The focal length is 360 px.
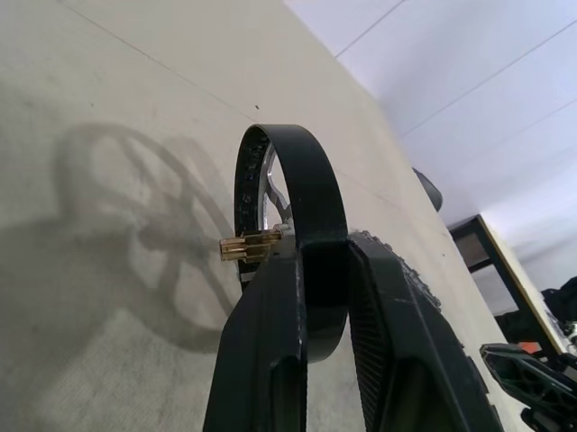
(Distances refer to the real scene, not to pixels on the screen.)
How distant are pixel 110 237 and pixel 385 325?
3.92 inches

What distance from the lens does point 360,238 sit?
0.088 meters

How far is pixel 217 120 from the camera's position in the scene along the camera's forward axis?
0.721 ft

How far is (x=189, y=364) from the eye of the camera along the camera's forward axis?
11.9cm

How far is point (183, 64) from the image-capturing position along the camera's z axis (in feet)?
0.726

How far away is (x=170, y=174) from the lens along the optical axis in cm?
16.3

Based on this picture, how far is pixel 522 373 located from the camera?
8.95 inches

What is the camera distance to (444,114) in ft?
2.877

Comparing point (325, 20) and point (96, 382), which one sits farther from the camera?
point (325, 20)

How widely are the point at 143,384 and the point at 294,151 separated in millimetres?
80

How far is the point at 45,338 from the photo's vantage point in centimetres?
9.1

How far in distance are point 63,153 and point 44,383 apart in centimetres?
7.6

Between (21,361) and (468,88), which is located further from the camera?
(468,88)

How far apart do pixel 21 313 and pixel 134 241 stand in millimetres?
44

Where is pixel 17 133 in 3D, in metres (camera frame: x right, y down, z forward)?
(-0.088, -0.028, 0.115)

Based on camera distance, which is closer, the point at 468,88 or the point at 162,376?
the point at 162,376

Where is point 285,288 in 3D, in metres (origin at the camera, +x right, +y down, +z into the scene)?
(-0.001, 0.014, 0.070)

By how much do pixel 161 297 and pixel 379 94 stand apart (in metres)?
0.770

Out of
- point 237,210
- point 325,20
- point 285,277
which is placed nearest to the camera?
point 285,277

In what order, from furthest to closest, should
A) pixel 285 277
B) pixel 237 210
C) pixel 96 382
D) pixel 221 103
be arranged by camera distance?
pixel 221 103, pixel 237 210, pixel 96 382, pixel 285 277

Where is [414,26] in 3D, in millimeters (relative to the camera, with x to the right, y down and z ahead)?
(231, -352, 650)

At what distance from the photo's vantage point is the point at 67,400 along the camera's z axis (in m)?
0.088
